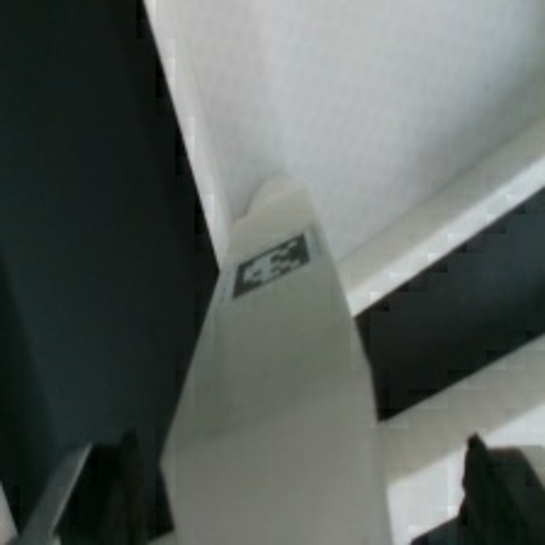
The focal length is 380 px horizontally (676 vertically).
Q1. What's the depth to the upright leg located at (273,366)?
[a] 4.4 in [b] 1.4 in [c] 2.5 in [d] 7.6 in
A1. [c] 2.5 in

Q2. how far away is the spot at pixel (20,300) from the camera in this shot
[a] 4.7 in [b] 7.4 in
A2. [b] 7.4 in

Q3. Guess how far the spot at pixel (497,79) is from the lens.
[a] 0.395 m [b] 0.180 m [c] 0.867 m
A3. [b] 0.180 m

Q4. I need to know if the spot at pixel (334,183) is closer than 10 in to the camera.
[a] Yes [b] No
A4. [a] Yes

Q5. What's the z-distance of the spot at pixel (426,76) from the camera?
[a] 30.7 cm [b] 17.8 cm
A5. [b] 17.8 cm

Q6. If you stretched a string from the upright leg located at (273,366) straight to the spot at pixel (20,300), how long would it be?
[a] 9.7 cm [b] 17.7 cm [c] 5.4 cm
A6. [b] 17.7 cm

